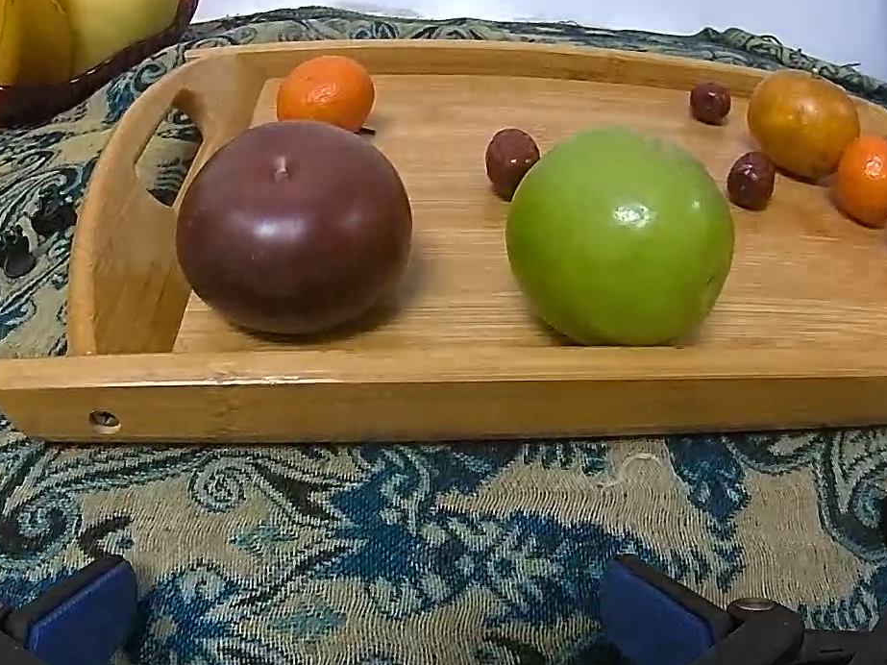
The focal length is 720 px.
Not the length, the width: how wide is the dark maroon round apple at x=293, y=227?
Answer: approximately 63 millimetres
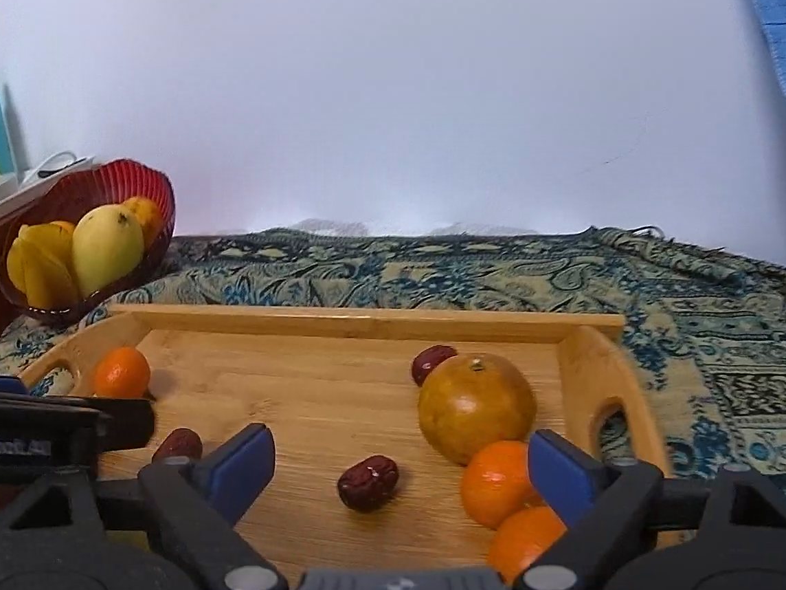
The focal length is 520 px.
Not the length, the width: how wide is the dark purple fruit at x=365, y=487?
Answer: approximately 28 millimetres
